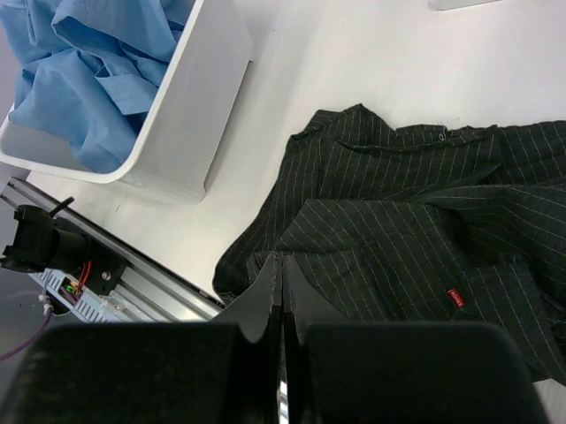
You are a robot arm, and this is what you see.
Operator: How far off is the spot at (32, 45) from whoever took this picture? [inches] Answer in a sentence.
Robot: The spot at (32, 45) sits 16.3 in from the camera.
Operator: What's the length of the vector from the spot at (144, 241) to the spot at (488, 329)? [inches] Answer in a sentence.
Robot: Going straight from the spot at (144, 241) to the spot at (488, 329) covers 22.4 in.
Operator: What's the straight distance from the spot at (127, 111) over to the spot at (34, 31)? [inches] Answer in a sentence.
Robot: The spot at (127, 111) and the spot at (34, 31) sit about 4.8 in from each other.
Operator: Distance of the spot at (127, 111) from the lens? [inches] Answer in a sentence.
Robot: The spot at (127, 111) appears at a camera distance of 16.2 in.
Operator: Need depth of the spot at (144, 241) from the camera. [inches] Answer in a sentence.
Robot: The spot at (144, 241) is at a depth of 21.5 in.
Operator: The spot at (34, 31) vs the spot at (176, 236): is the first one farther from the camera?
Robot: Nope.
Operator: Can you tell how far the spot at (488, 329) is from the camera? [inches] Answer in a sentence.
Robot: The spot at (488, 329) appears at a camera distance of 1.3 in.
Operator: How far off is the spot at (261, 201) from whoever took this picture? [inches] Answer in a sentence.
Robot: The z-distance from the camera to the spot at (261, 201) is 19.3 in.
